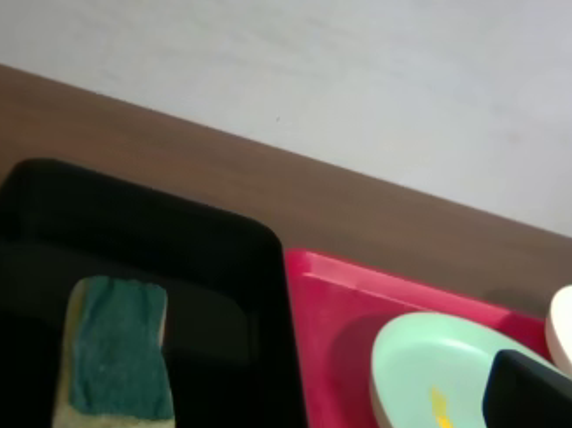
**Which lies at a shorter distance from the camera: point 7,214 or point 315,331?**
Point 7,214

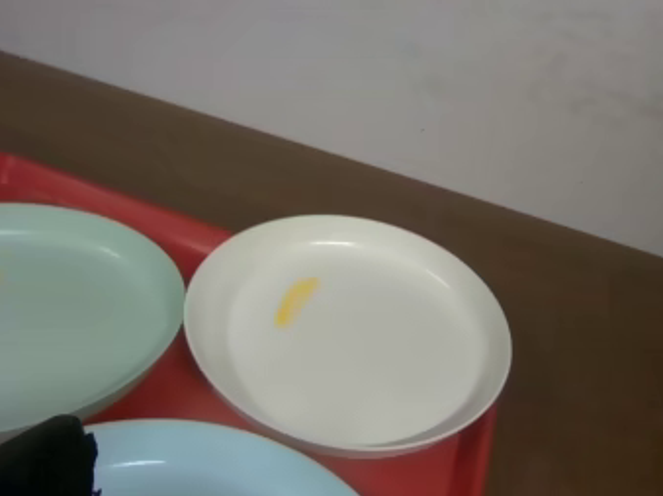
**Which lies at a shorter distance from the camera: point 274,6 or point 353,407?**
Point 353,407

